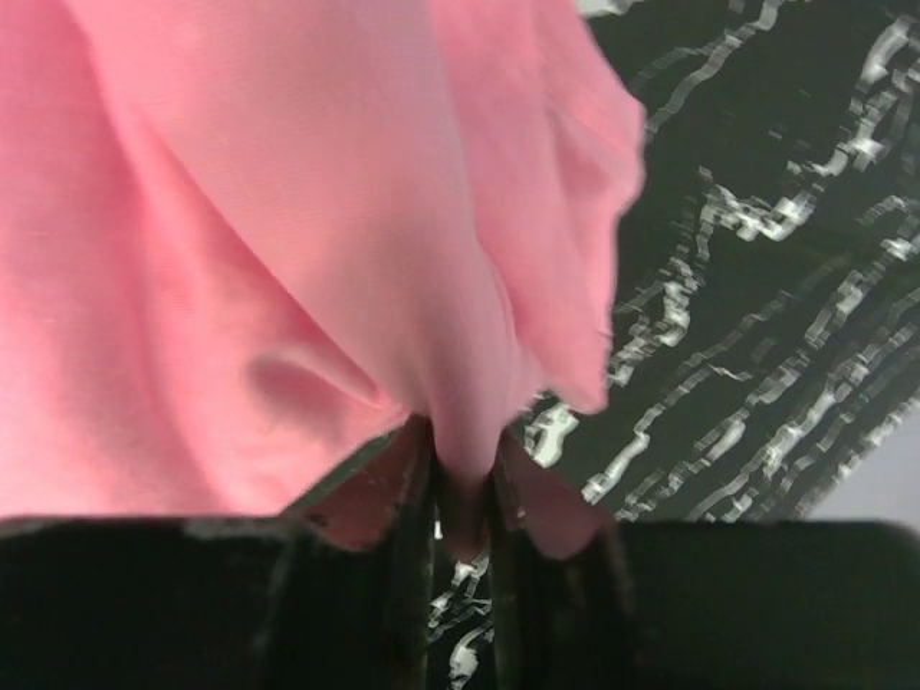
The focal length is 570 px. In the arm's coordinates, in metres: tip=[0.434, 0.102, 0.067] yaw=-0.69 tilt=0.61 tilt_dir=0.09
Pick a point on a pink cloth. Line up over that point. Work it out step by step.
Pink cloth: at (298, 223)
Spot straight below the gripper: (387, 343)
Offset right in the picture ≈ -0.031 m
Offset up in the picture ≈ 0.053 m
Picture right, in the arm's axes = (cos(yaw), sin(yaw)) = (cos(-0.69), sin(-0.69)) = (0.771, -0.637)
Picture up, in the arm's axes = (-sin(yaw), cos(yaw)) = (0.637, 0.771)
Move = offset right × picture right + offset up × picture up = -0.031 × (0.771, -0.637) + 0.053 × (0.637, 0.771) = (0.010, 0.061) m
New position = tip + move = (0.434, 0.102) + (0.010, 0.061) = (0.444, 0.163) m
Distance to move = √(0.010² + 0.061²) = 0.062 m
Lined up before moving (within 0.02 m)? 0.062 ≥ 0.02, so no
